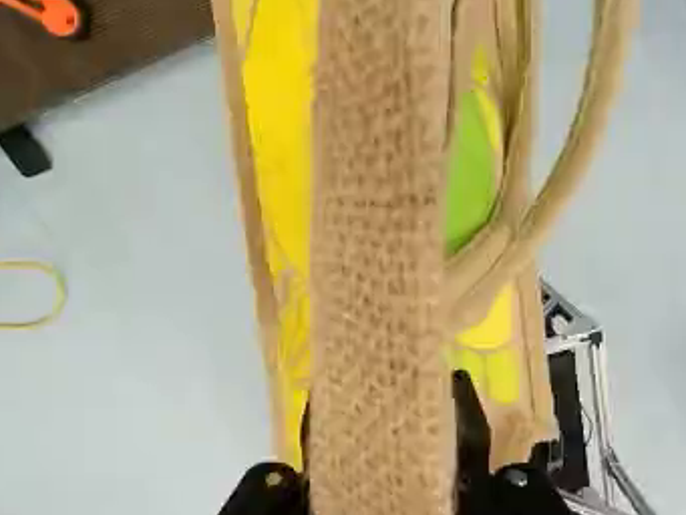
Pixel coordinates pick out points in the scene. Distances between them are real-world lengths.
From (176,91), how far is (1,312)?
0.789 m

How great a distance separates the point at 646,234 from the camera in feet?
4.163

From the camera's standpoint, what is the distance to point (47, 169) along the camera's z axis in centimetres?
126.7

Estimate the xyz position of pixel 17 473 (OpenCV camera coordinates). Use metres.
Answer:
(-1.007, 0.673, 1.551)

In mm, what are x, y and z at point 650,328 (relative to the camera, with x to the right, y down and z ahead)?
(933, 215, 1356)

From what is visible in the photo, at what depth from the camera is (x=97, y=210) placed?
129.7 cm

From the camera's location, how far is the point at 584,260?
4.254 feet

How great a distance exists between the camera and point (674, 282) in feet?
4.299

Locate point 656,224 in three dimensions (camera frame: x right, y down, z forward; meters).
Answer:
(0.879, -0.095, 1.260)

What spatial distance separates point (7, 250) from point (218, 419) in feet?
2.385

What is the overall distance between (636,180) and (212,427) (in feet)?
4.660

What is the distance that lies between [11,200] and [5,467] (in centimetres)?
85.7

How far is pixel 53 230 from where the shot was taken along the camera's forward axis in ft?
4.320

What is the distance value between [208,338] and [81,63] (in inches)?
37.06

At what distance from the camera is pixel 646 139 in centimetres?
119.6

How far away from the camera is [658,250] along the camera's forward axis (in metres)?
1.282

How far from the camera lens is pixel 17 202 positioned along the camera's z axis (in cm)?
129.7
